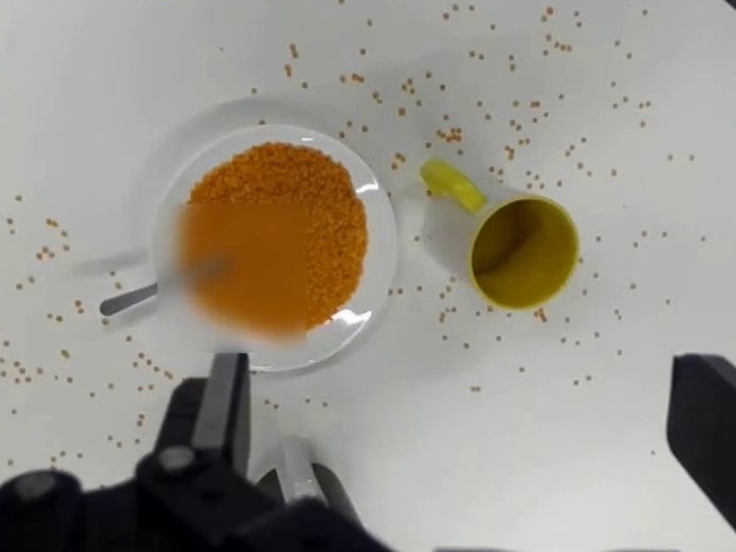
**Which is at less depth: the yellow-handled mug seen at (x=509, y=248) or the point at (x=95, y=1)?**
That would be the point at (x=95, y=1).

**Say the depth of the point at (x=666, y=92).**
Approximately 65 cm.

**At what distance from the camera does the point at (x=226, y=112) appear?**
55 cm or so.

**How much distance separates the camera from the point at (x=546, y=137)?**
63 cm from the camera.

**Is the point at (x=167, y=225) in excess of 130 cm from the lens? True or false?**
false

